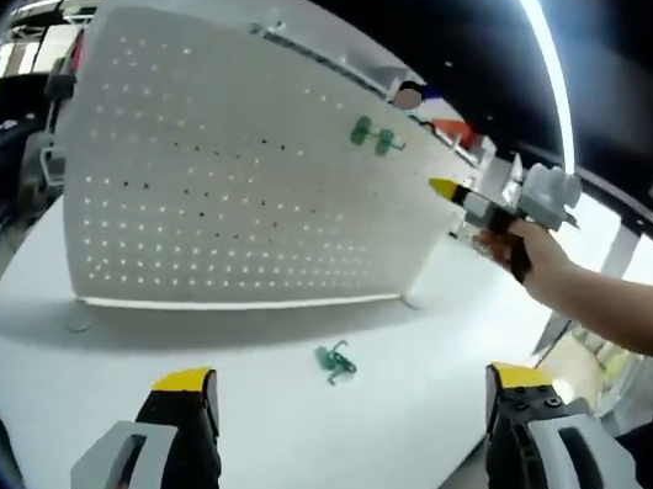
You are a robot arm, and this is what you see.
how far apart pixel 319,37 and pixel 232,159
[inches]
114.7
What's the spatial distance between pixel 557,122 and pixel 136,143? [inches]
169.7
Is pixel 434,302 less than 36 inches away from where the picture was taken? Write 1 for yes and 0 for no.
1
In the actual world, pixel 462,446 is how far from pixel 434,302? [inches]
18.5
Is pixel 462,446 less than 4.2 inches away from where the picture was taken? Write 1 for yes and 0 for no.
0
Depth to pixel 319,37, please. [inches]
87.6
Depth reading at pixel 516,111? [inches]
106.1
